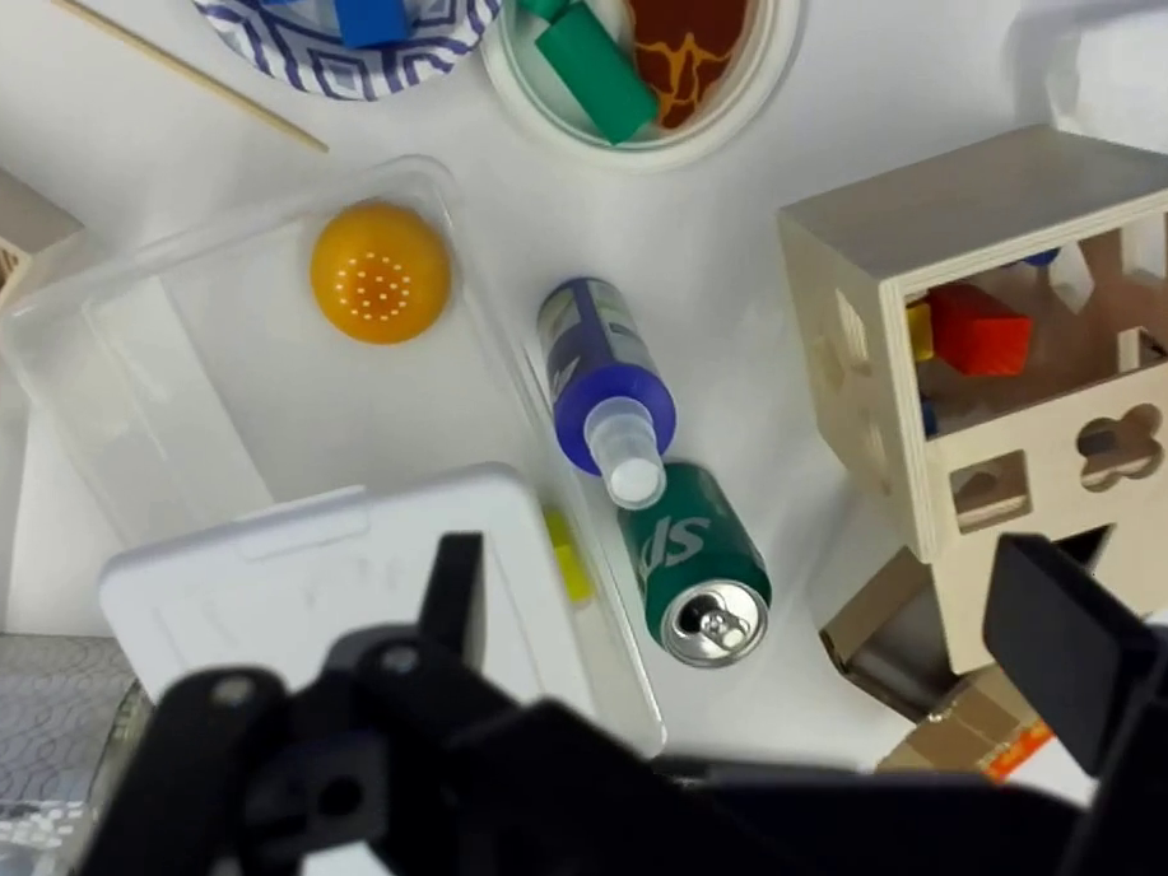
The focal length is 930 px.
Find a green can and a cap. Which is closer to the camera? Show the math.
Green can: pixel (701, 559), depth ≈ 45.6 cm
Cap: pixel (624, 447), depth ≈ 34.7 cm
Depths: 34.7 < 45.6
Closer to the camera: cap
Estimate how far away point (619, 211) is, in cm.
48.4
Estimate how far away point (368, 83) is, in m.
0.412
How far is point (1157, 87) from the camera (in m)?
0.468
